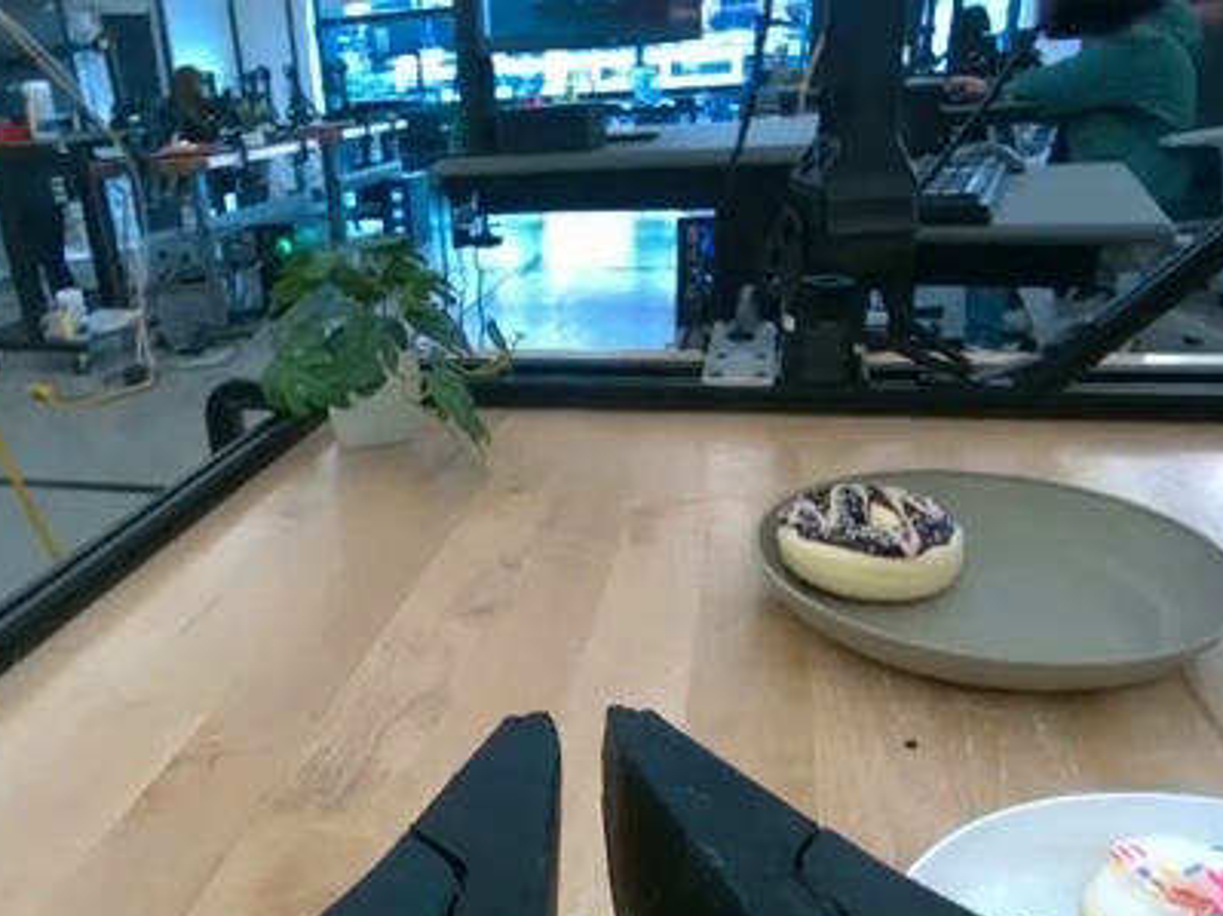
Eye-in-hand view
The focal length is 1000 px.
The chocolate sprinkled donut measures 0.08 meters across.
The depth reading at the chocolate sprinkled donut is 0.44 meters.
